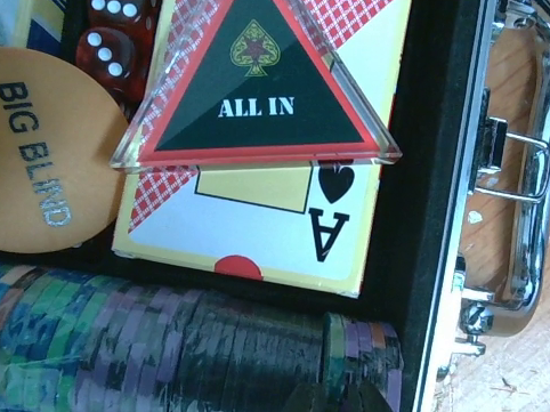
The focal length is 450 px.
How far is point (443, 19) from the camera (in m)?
0.11
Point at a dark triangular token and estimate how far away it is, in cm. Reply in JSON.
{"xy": [259, 96], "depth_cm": 10.7}
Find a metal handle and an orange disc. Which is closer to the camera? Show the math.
Metal handle: pixel (533, 8), depth ≈ 12.5 cm
Orange disc: pixel (46, 132), depth ≈ 10.4 cm
Comparison: 10.4 < 12.5
Answer: orange disc
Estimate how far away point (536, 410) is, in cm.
15.0
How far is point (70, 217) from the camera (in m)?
0.11
